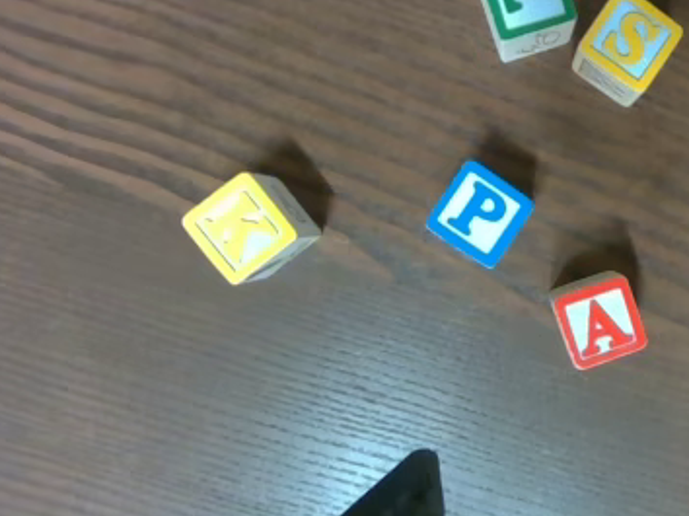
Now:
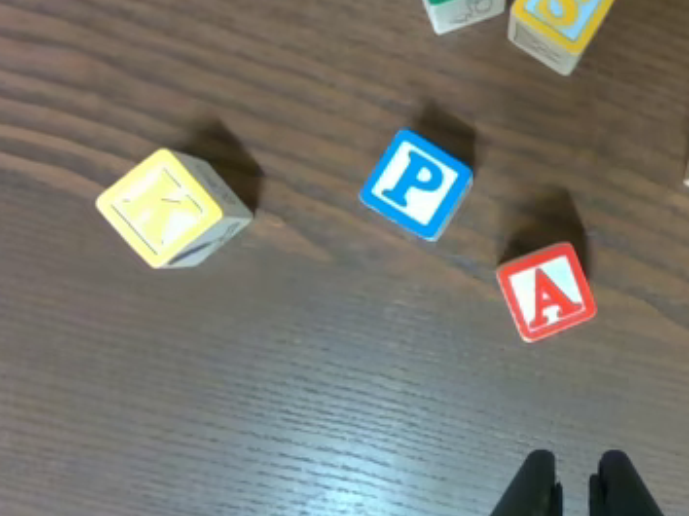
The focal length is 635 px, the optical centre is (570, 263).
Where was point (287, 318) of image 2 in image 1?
[349, 331]
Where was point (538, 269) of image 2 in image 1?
[593, 300]
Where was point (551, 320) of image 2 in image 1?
[603, 349]
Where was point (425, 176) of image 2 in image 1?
[488, 206]
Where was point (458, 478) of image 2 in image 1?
[503, 490]
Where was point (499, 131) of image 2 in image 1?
[558, 159]
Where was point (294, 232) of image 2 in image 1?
[360, 250]
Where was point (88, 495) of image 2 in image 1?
[162, 486]
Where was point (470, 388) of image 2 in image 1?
[519, 405]
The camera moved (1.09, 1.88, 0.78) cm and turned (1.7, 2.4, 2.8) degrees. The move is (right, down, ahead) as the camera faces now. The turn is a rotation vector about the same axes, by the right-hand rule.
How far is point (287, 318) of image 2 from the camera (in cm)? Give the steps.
Match in image 1: (349, 331)
Lens distortion: small
Without the rotation = (349, 331) rotated by (-1.7, -2.4, -2.8) degrees = (322, 363)
Disparity in y = 363 - 318 = 45 px
Pixels from centre = 363 - 263 = 100 px
Depth = (focal length * move down - pixels from centre * move ahead) / disparity = (635 * 1.88 - 100 * 0.78) / 45 = (1193.8 - 78) / 45 = 1115.8 / 45 = 24.8 cm
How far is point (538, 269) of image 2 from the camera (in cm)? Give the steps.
Match in image 1: (593, 300)
Lens distortion: small
Without the rotation = (593, 300) rotated by (-1.7, -2.4, -2.8) degrees = (569, 318)
Disparity in y = 318 - 269 = 49 px
Pixels from centre = 318 - 263 = 55 px
Depth = (focal length * move down - pixels from centre * move ahead) / disparity = (635 * 1.88 - 55 * 0.78) / 49 = (1193.8 - 42.9) / 49 = 1150.9 / 49 = 23.5 cm
